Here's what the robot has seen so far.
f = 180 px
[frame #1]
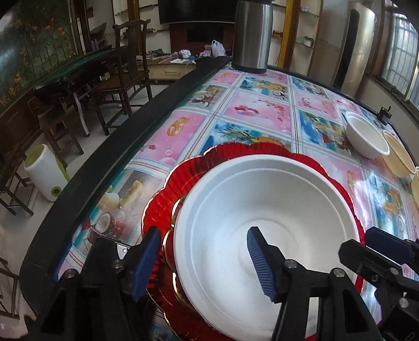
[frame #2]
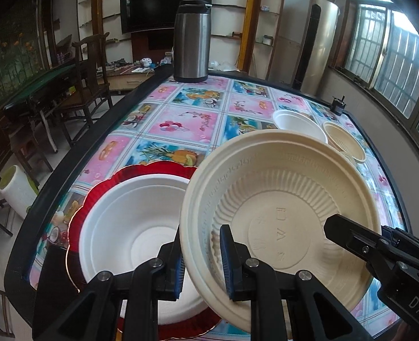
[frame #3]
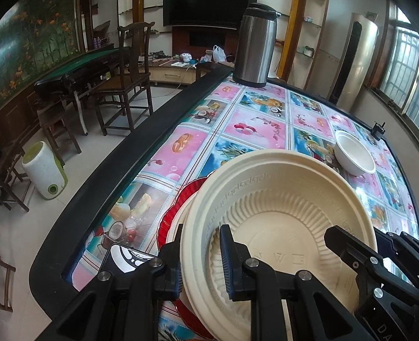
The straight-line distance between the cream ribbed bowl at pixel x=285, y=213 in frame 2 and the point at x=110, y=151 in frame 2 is 0.296 metres.
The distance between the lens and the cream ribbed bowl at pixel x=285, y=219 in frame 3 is 0.141 metres.
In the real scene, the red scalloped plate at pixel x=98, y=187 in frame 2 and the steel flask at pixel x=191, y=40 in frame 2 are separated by 0.517 metres, point to point.
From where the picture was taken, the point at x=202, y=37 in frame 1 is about 1.908 metres away.
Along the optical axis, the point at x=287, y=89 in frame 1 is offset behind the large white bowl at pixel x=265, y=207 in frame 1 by 0.267 metres.
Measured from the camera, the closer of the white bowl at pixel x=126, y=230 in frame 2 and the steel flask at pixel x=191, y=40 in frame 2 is the white bowl.
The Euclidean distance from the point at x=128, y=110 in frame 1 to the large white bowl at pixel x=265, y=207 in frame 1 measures 1.389 metres.
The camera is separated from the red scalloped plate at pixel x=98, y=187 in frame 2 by 0.183 metres.
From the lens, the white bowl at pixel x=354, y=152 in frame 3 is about 0.327 metres away.
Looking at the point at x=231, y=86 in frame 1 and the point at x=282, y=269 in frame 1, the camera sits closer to the point at x=282, y=269 in frame 1.
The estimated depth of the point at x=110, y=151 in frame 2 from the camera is 0.284 metres.
